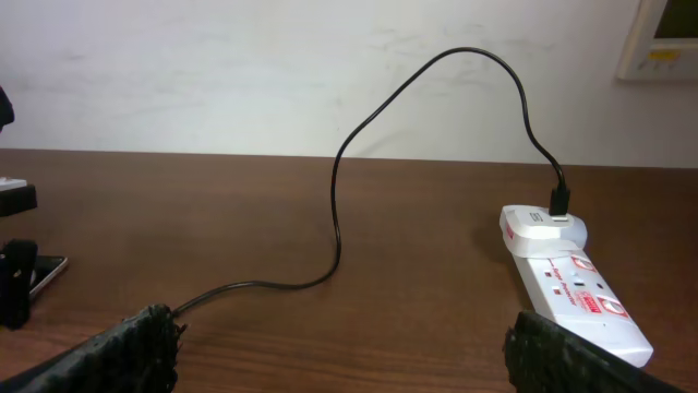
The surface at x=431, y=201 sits 49.3 cm from the camera.
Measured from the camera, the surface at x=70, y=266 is 38.2 cm away.
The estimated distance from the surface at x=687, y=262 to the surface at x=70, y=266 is 66.1 cm.
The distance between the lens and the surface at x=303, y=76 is 57.2 cm.
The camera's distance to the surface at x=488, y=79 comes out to 54.2 cm.
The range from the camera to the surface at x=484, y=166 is 58.6 cm.
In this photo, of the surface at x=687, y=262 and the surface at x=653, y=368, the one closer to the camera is the surface at x=653, y=368.
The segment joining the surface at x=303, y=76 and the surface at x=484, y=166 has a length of 33.1 cm.
